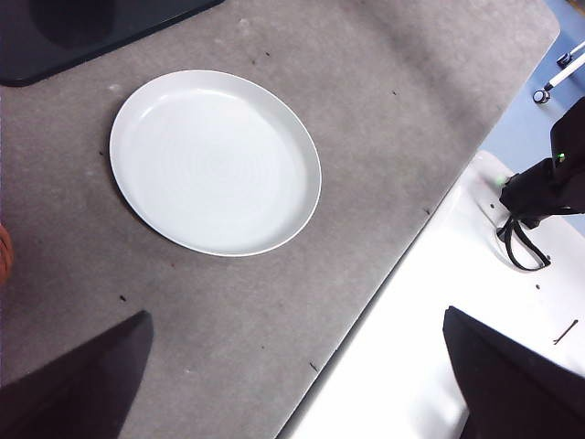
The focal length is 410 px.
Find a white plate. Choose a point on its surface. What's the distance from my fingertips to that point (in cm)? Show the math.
Where the fingertips would meet: pixel (302, 319), depth ≈ 12.3 cm
White plate: pixel (215, 161), depth ≈ 38.2 cm
Ahead = object depth − fingertip depth = 38.2 − 12.3 = 25.9 cm
Right of the fingertips ≈ -7.8 cm
Down from the fingertips ≈ -8.4 cm
Total distance = √(ahead² + right² + down²) = √(25.9² + (-7.8)² + (-8.4)²) = 28.3 cm
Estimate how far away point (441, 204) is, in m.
0.48
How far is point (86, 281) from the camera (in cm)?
30.5
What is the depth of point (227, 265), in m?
0.35
